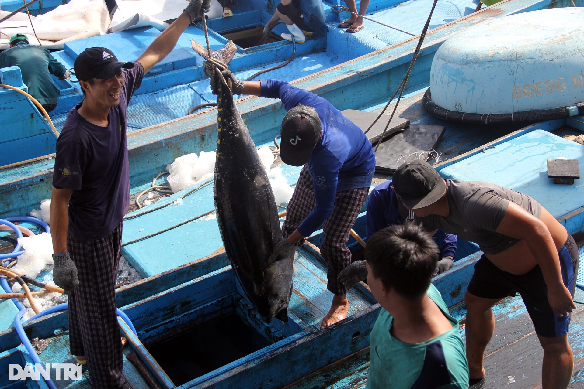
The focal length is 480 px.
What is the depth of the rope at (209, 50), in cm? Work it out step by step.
Edge pixels: (202, 21), (231, 90)
Physical size ~ 40.2 cm
Size in pixels = sqrt((231 - 202)**2 + (90 - 21)**2) = 75 px
Depth = focal length * physical size / size in pixels = 480 * 40.2 / 75 = 257.3 cm
